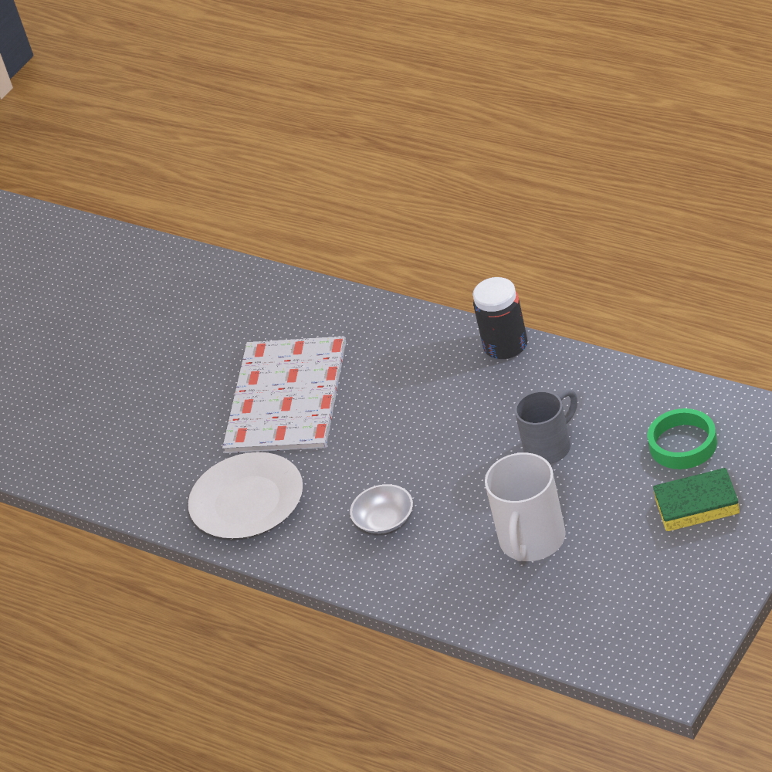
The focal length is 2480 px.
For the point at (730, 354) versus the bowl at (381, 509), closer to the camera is the bowl at (381, 509).
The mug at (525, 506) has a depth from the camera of 3.23 m.
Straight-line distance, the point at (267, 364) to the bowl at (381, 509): 0.36 m.
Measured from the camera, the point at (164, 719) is 4.19 m away.
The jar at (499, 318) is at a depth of 3.53 m.
